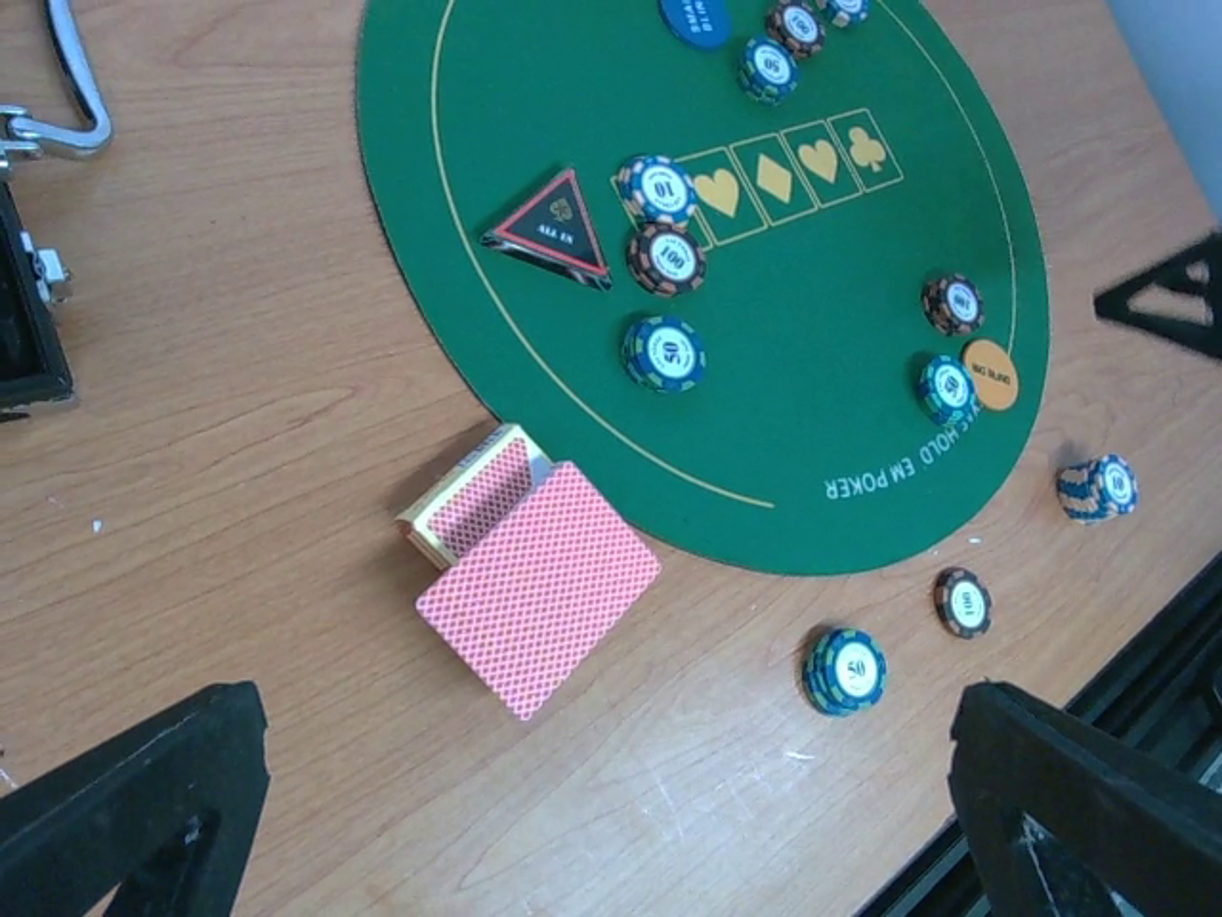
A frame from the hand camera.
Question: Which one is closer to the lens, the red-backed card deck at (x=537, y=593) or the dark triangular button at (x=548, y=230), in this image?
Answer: The nearer one is the red-backed card deck.

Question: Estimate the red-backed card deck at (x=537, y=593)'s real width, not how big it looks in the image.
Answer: Looks like 0.062 meters.

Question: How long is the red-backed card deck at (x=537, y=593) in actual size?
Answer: It's 0.087 meters long.

